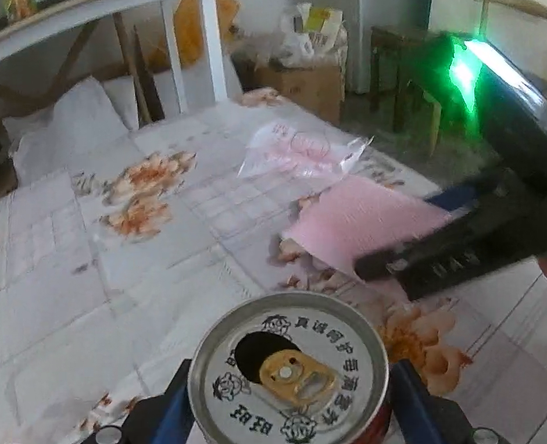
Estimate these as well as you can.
Query: I need to know which is nearer the camera, point x=471, y=405 or point x=121, y=268.
Result: Point x=471, y=405.
Query: What distance is there between point x=276, y=1 and point x=231, y=2 (mm)?
Result: 457 millimeters.
Query: From where this photo was taken, how far away is point x=22, y=233 (mm)?
Result: 331 millimeters.
Query: Point x=121, y=268 is how far from point x=83, y=380 (mm)?
Result: 99 millimeters.
Query: Out of point x=276, y=1 and point x=227, y=242, which one is the farther away?
Result: Point x=276, y=1.
Query: What's the distance to point x=83, y=380 from the camera position (mm)?
Result: 187 millimeters.
Query: What's the depth to point x=231, y=2 (mm)?
Result: 1506 millimeters.
Query: What's the length of the vector from point x=471, y=405 to point x=227, y=242 (mm)?
Result: 205 millimeters.
